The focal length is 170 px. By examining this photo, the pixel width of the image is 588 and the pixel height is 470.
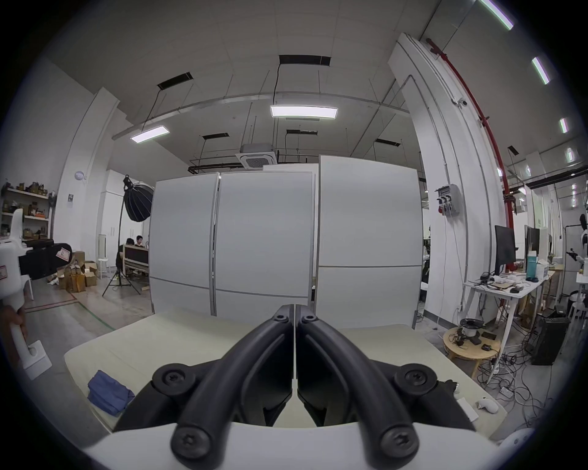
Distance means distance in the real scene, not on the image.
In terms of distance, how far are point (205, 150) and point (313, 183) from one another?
26.799ft

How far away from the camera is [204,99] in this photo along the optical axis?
3.866m

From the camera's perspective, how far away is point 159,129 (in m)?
2.651

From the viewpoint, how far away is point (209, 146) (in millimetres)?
7039

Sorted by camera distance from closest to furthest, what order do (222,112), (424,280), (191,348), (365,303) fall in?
(191,348)
(365,303)
(424,280)
(222,112)

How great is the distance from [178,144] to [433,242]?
9.849 metres

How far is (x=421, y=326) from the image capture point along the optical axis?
1.793m

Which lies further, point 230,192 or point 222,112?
point 222,112

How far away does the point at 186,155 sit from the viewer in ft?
24.543

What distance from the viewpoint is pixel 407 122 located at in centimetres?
476.0

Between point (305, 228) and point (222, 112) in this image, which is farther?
point (222, 112)

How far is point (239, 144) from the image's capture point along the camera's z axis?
710.4 centimetres

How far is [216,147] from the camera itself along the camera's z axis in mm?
7157

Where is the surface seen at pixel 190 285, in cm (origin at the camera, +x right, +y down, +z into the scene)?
(-110.2, 53.5, 161.5)

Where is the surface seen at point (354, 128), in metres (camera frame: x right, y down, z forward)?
(2.403, -4.215, 5.754)

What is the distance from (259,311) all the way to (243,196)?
1146 millimetres

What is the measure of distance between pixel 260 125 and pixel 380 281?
6.769 metres

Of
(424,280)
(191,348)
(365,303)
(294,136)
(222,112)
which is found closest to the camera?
(191,348)

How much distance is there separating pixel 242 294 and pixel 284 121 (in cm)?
637.9

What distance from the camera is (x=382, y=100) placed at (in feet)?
12.661

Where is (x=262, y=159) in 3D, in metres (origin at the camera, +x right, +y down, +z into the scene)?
(-0.858, -2.119, 4.523)

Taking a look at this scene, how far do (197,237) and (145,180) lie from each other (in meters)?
7.013

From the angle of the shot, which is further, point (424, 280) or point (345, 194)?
point (424, 280)
